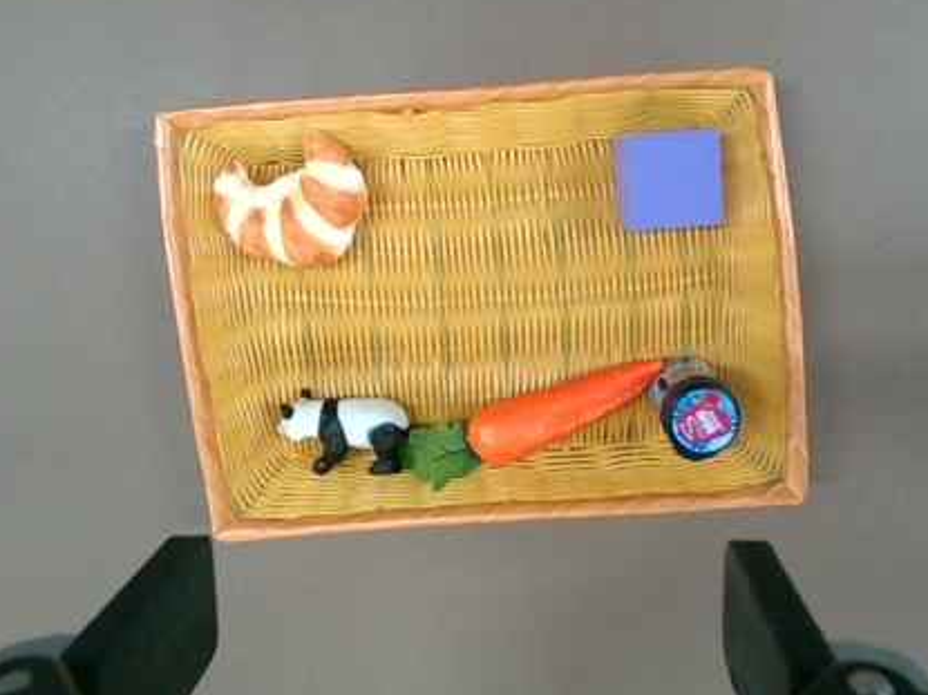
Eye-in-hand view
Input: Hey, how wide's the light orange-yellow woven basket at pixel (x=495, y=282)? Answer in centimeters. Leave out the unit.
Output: 28.1
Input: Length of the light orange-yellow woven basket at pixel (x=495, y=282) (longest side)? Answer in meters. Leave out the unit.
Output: 0.397
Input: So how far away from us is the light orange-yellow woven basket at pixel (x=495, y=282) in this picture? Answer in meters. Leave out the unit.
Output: 0.617
